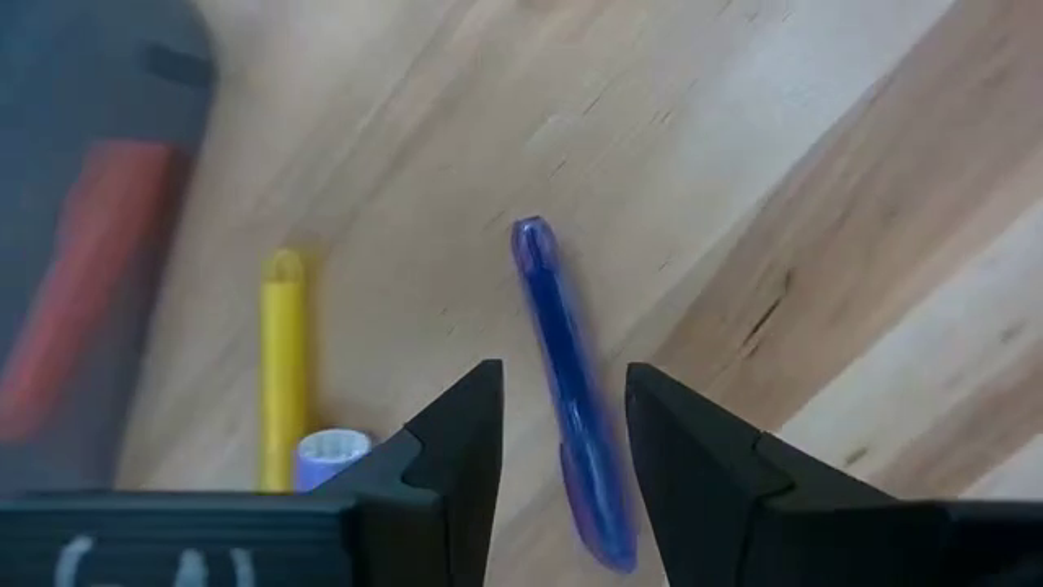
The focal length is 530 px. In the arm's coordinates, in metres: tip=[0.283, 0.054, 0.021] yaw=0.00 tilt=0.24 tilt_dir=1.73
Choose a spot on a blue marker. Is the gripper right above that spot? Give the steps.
Blue marker: pixel (569, 392)
Where the gripper would land: (571, 374)
Gap right in the picture ≈ -0.001 m
Gap up in the picture ≈ -0.005 m
Picture right, in the arm's axes = (cos(yaw), sin(yaw)) = (cos(0.00), sin(0.00)) = (1.000, 0.000)
Picture up, in the arm's axes = (-sin(yaw), cos(yaw)) = (0.000, 1.000)
Move = gap right × picture right + gap up × picture up = -0.001 × (1.000, 0.000) + (-0.005) × (0.000, 1.000) = (-0.001, -0.005) m
Target = tip + move = (0.283, 0.054) + (-0.001, -0.005) = (0.282, 0.049) m
Distance to move = √((-0.001)² + (-0.005)²) = 0.005 m
Lined up (within 0.02 m)? 0.005 < 0.02, so yes
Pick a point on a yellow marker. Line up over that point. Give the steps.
Yellow marker: pixel (286, 367)
Where the gripper would land: (571, 374)
Gap right in the picture ≈ -0.071 m
Gap up in the picture ≈ 0.000 m
Picture right, in the arm's axes = (cos(yaw), sin(yaw)) = (cos(0.00), sin(0.00)) = (1.000, 0.000)
Picture up, in the arm's axes = (-sin(yaw), cos(yaw)) = (0.000, 1.000)
Move = gap right × picture right + gap up × picture up = -0.071 × (1.000, 0.000) + 0.000 × (0.000, 1.000) = (-0.071, 0.000) m
Target = tip + move = (0.283, 0.054) + (-0.071, 0.000) = (0.212, 0.054) m
Distance to move = √((-0.071)² + 0.000²) = 0.071 m
Lined up before moving (within 0.02 m)? 0.071 ≥ 0.02, so no
